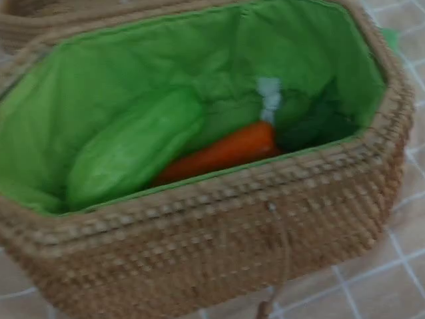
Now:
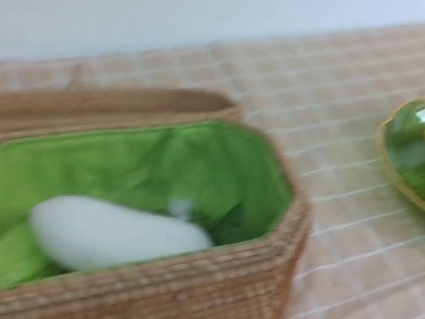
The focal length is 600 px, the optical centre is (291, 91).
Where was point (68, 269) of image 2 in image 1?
[154, 172]
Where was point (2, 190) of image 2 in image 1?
[76, 90]
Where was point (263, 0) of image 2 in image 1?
out of view
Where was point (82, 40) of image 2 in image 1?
out of view
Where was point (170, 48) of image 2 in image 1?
out of view
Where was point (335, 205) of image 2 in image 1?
out of view
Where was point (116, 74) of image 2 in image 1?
out of view
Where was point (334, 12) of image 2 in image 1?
out of view
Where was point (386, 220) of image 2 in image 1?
out of view
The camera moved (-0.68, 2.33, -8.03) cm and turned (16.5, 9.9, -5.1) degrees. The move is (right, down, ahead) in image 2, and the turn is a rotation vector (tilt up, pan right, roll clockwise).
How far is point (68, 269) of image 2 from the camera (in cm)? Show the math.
Same point in image 1: (154, 172)
Lens distortion: small
Without the rotation = (154, 172) rotated by (-16.5, -9.9, 5.1) degrees = (5, 352)
Shift in y = 352 - 269 = 83 px
Pixels from centre = 352 - 91 = 261 px
Depth = (focal length × move down - pixels from centre × move ahead) / shift = (600 × 2.33 - 261 × (-8.03)) / 83 = (1398 - (-2095.83)) / 83 = 3493.83 / 83 = 42.1 cm
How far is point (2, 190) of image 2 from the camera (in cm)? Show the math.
Same point in image 1: (76, 90)
Lens distortion: small
Without the rotation = (76, 90) rotated by (-16.5, -9.9, 5.1) degrees = (-69, 248)
Shift in x = -69 - 2 = -71 px
Pixels from centre = -69 - 291 = -360 px
Depth = (focal length × move right - pixels from centre × move ahead) / shift = (600 × (-0.68) - (-360) × (-8.03)) / (-71) = (-408 - 2890.8) / (-71) = -3298.8 / (-71) = 46.5 cm
